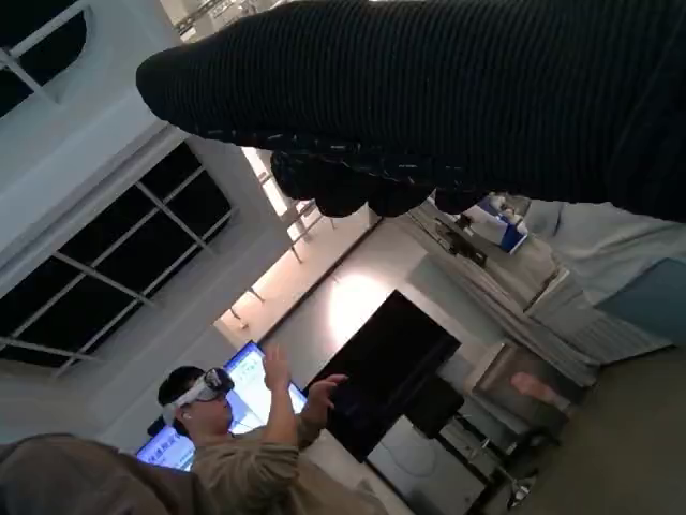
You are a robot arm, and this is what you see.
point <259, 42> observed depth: 72 millimeters
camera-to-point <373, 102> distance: 65 millimeters
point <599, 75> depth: 52 millimeters
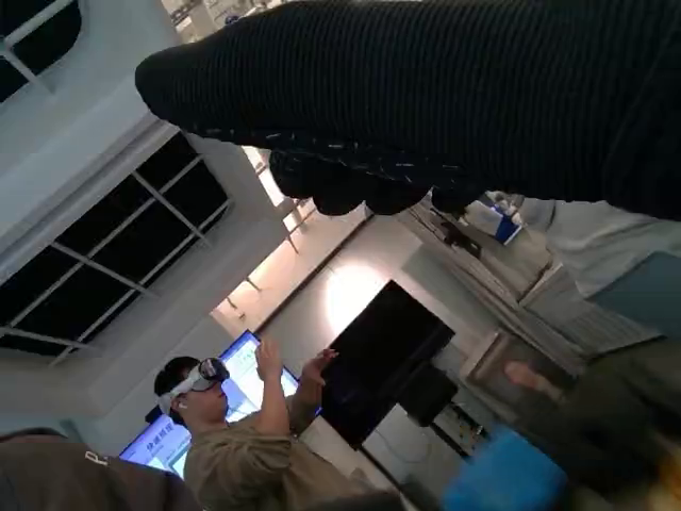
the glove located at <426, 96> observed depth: 64 millimeters
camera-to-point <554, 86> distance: 56 millimeters
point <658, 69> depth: 50 millimeters
